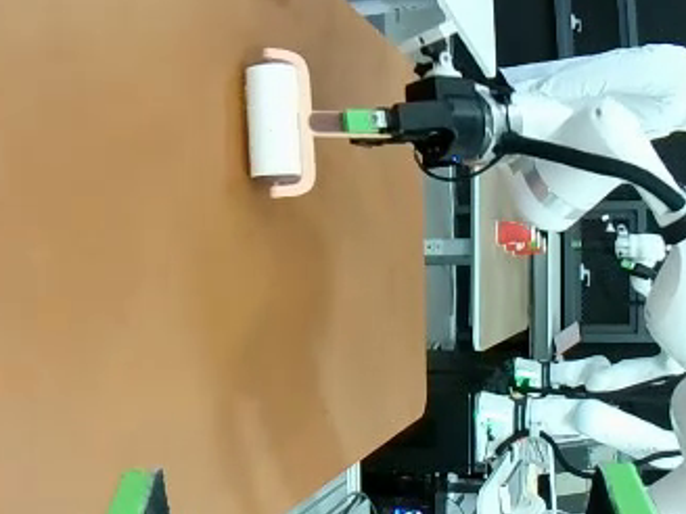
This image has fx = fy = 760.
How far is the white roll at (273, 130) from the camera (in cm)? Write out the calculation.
Physical size ≈ 10.2 cm
Opposite edges: (271, 63), (276, 178)
Size in pixels = √((276 - 271)² + (178 - 63)²) = 115 px
Depth = focal length × physical size / size in pixels = 760 × 10.2 / 115 = 67.4 cm
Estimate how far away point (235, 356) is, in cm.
65.1
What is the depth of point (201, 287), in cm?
59.9
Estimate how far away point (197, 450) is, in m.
0.586
